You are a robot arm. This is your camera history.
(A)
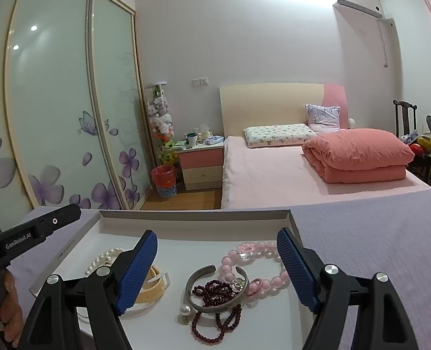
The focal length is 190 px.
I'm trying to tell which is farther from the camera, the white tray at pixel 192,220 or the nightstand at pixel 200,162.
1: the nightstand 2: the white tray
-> 1
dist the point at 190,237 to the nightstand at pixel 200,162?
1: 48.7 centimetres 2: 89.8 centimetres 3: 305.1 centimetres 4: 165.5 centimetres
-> 4
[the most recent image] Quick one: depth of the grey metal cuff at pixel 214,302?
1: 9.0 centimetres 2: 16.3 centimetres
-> 2
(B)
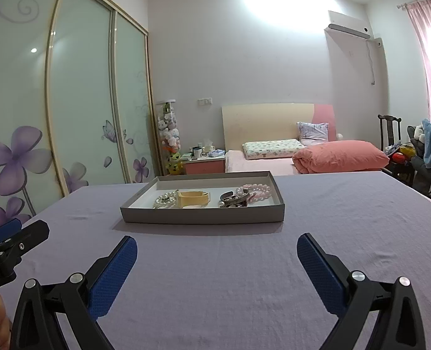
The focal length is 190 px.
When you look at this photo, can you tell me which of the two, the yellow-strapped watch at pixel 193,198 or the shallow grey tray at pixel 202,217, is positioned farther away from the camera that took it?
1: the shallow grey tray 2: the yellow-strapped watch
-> 2
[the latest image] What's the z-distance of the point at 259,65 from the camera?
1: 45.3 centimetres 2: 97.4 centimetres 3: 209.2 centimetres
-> 3
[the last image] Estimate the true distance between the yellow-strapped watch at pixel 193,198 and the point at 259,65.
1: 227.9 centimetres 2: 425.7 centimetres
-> 1
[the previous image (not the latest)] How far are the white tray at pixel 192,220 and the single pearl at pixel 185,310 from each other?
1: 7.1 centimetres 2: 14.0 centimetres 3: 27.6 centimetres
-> 2
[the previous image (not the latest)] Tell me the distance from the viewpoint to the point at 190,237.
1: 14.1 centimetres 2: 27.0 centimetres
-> 2
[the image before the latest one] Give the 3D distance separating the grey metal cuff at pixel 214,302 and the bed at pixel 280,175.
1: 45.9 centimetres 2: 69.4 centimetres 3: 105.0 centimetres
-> 3
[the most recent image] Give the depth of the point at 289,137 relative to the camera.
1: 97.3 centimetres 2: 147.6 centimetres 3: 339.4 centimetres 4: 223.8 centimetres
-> 4
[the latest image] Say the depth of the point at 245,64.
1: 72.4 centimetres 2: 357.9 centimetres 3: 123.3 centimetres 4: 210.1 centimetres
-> 4
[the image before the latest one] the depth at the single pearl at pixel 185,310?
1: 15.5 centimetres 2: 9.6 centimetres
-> 1
